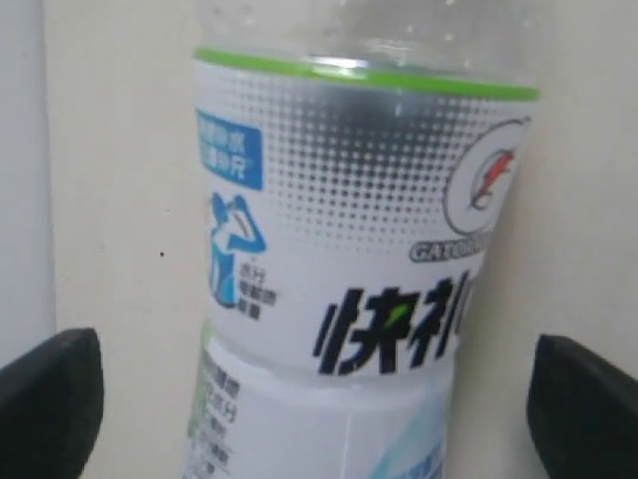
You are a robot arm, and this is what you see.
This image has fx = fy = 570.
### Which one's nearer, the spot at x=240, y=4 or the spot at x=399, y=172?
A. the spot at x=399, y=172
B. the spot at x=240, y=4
A

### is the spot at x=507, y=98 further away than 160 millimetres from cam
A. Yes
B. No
B

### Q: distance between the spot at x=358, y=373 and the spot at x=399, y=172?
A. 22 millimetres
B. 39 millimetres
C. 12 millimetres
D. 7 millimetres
B

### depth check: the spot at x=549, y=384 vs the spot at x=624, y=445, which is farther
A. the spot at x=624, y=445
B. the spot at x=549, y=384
B

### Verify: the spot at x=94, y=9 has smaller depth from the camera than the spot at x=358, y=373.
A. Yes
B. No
B

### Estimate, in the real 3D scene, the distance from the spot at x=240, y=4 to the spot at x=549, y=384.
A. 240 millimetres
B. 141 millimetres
B

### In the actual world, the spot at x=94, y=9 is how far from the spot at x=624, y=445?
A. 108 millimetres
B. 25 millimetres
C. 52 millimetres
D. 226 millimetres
D

